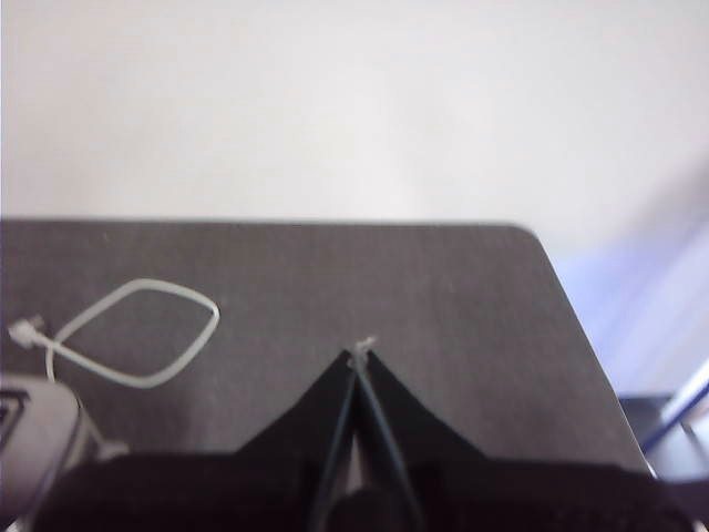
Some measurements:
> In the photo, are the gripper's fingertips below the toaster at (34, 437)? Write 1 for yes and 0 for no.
0
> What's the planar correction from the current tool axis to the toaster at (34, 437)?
26.1 cm to the left, 20.0 cm down
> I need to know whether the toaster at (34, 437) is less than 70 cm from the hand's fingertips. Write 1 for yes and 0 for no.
1
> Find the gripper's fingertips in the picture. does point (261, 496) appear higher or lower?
lower
